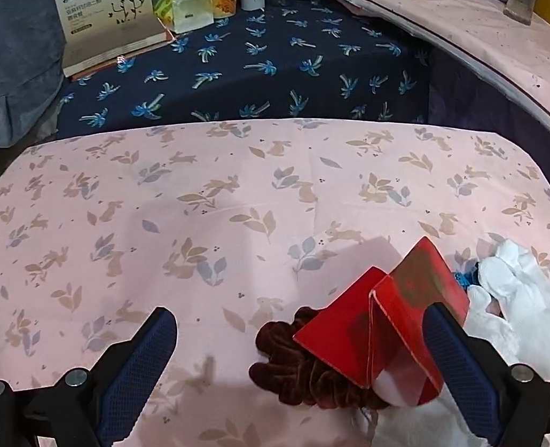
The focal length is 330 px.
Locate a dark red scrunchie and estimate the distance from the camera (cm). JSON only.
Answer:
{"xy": [296, 375], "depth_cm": 16.2}

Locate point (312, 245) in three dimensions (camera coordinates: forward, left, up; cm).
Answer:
(23.9, -2.7, -1.6)

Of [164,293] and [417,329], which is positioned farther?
[164,293]

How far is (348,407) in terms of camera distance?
0.169 meters

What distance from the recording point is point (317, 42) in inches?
21.47

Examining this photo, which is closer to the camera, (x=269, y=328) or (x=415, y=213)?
(x=269, y=328)

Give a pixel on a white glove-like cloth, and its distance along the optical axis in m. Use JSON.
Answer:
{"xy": [531, 311], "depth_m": 0.168}

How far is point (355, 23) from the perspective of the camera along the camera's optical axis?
2.034ft

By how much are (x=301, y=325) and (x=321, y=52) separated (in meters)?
0.488

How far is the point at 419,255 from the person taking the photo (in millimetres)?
164

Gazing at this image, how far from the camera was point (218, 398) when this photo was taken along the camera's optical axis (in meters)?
0.175

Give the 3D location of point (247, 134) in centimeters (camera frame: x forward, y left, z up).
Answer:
(31.6, 2.8, 8.7)

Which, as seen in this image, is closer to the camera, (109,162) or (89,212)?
(89,212)

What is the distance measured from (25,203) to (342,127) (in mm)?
356

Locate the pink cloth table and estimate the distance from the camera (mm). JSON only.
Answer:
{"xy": [189, 241], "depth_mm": 242}

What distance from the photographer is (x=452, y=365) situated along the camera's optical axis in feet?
0.270

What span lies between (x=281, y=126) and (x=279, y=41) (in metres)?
0.329

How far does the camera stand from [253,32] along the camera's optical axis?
0.574m

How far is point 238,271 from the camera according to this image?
22.8 centimetres

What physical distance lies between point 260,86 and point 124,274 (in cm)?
36.0

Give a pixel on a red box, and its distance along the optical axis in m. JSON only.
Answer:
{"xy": [403, 311], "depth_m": 0.126}
